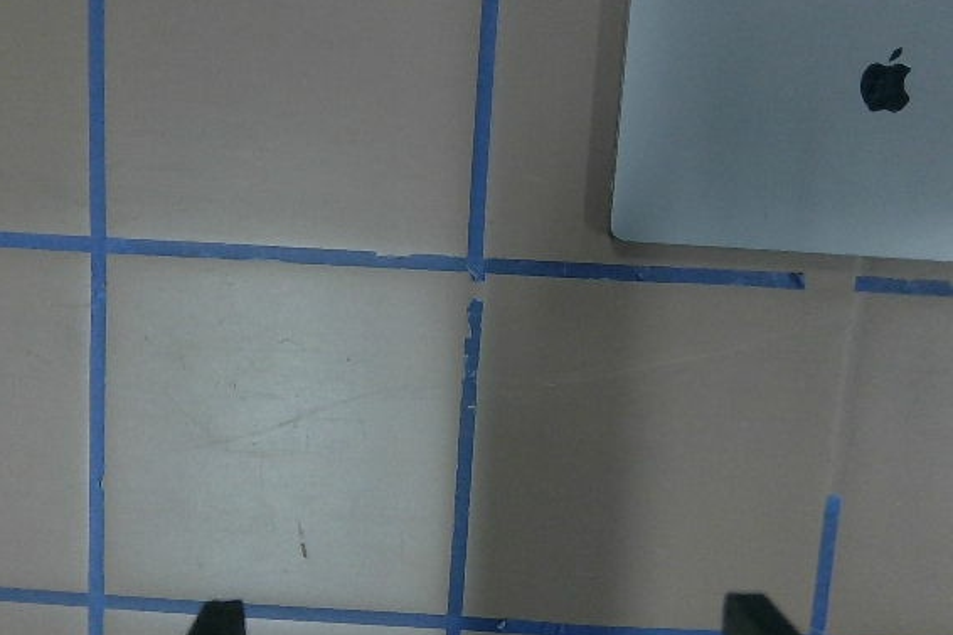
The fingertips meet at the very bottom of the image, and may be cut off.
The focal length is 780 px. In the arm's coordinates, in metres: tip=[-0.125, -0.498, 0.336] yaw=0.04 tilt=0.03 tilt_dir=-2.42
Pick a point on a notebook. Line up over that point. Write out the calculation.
Notebook: pixel (787, 85)
Going straight down, the gripper lands at: (450, 358)
Offset right in the image ≈ 0.201 m
Offset up in the image ≈ 0.162 m
Image right, in the arm's axes = (cos(yaw), sin(yaw)) = (cos(0.04), sin(0.04)) = (0.999, 0.040)
Image up, in the arm's axes = (-sin(yaw), cos(yaw)) = (-0.040, 0.999)
Move = offset right * image right + offset up * image up = 0.201 * (0.999, 0.040) + 0.162 * (-0.040, 0.999) = (0.194, 0.170) m
New position = tip + move = (-0.125, -0.498) + (0.194, 0.170) = (0.069, -0.328) m
Length of the move = sqrt(0.194^2 + 0.170^2) = 0.258 m
Lined up to begin with (within 0.02 m)? 0.258 >= 0.02, so no
